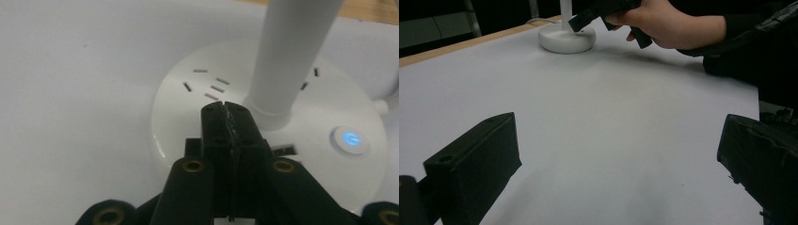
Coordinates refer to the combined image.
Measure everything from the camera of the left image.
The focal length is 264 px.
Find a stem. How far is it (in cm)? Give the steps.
Position in the image: (297, 33)
Endpoints: (264, 20), (321, 47)
Size in pixels = sqrt((321 - 264)^2 + (47 - 20)^2) = 63 px
Actual size ≈ 2.2 cm
Depth = focal length * actual size / size in pixels = 264 * 2.2 / 63 = 9.2 cm
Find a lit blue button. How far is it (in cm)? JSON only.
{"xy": [348, 138], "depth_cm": 12.2}
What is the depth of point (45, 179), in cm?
14.1
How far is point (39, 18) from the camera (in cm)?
22.6
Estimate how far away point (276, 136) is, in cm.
12.4
